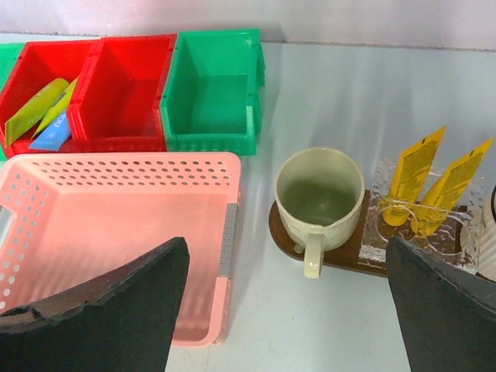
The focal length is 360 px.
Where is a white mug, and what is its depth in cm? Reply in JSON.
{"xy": [319, 192], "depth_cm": 42.4}
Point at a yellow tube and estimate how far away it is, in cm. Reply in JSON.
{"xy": [29, 114], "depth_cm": 50.1}
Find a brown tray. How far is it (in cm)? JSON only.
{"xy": [341, 258], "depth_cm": 40.0}
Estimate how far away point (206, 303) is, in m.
0.416
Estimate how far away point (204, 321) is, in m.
0.407
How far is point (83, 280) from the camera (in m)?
0.442
